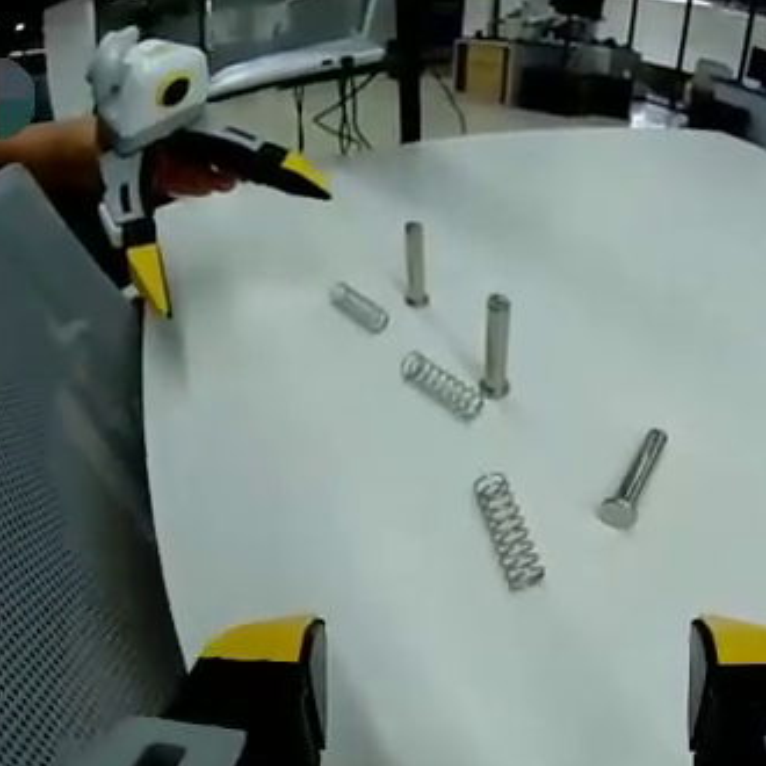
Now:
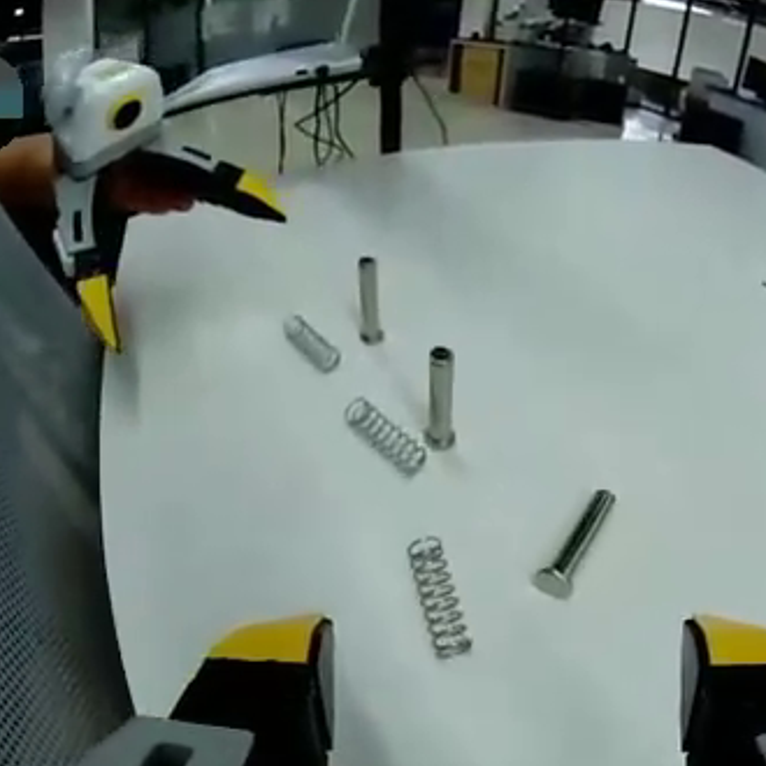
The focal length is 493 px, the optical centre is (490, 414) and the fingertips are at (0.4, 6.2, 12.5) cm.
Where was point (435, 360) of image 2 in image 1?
[492, 306]
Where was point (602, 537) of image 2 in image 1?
[658, 472]
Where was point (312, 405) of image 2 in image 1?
[363, 363]
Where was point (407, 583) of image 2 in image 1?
[474, 521]
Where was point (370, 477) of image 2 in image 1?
[426, 426]
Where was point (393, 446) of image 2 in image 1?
[450, 395]
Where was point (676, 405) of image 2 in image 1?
[713, 359]
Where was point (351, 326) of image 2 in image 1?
[396, 292]
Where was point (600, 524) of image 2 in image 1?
[655, 460]
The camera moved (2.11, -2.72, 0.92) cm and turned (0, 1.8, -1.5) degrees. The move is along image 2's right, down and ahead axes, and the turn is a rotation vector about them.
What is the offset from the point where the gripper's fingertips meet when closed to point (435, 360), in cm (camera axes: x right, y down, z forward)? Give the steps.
Match in image 1: (492, 306)
Lens distortion: small
With the camera's turn undone = (492, 306) rotated by (0, -1.8, 1.5) degrees = (479, 306)
Disparity in y = 306 - 360 = -54 px
Pixels from centre = 306 - 414 = -108 px
Depth = (focal length · move down - pixels from centre · move ahead) / disparity = (493 · (-2.72) - (-108) · 0.92) / (-54) = (-1340.96 - (-99.36)) / (-54) = -1241.6 / (-54) = 23.0 cm
Right of the camera = (x - centre x) · depth / focal length = (435 - 490) · 23.0 / 493 = -2.6 cm
Down from the camera = (y - centre y) · depth / focal length = (360 - 414) · 23.0 / 493 = -2.5 cm
Offset = (right, down, depth) - fingertips = (-2.6, -2.5, 23.0) - (0.4, 6.2, 12.5) = (-3.0, -8.7, 10.5) cm
Would the fingertips close on that exact spot? no
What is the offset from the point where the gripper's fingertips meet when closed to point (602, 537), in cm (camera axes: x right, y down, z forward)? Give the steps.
Match in image 1: (658, 472)
Lens distortion: small
With the camera's turn undone = (658, 472) rotated by (0, -1.8, 1.5) degrees = (639, 476)
Disparity in y = 476 - 537 = -61 px
Pixels from centre = 476 - 414 = 62 px
Depth = (focal length · move down - pixels from centre · move ahead) / disparity = (493 · (-2.72) - 62 · 0.92) / (-61) = (-1340.96 - 57.04) / (-61) = -1398 / (-61) = 22.9 cm
Right of the camera ≈ 5.5 cm
Down from the camera ≈ 6.0 cm
Offset = (right, down, depth) - fingertips = (5.5, 6.0, 22.9) - (0.4, 6.2, 12.5) = (5.1, -0.2, 10.4) cm
Would the fingertips close on that exact spot? no
